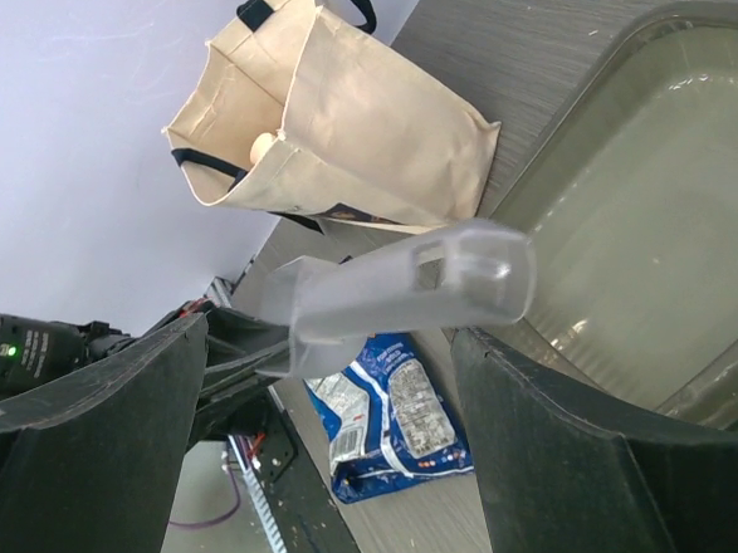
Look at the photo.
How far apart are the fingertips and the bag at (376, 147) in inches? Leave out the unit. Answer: 14.3
